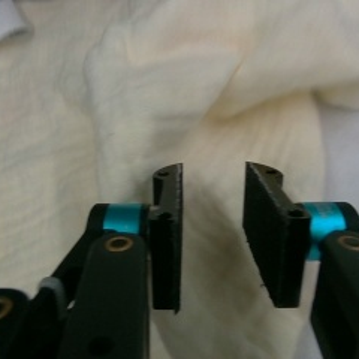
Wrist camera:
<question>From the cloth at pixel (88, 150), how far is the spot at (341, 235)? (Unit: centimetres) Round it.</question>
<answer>13</answer>
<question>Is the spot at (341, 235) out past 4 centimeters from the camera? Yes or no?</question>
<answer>Yes.</answer>
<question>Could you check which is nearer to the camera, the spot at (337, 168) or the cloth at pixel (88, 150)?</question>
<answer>spot at (337, 168)</answer>
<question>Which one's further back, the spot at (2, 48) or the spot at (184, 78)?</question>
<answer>spot at (2, 48)</answer>
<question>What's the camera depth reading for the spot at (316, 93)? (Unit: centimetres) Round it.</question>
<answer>15</answer>
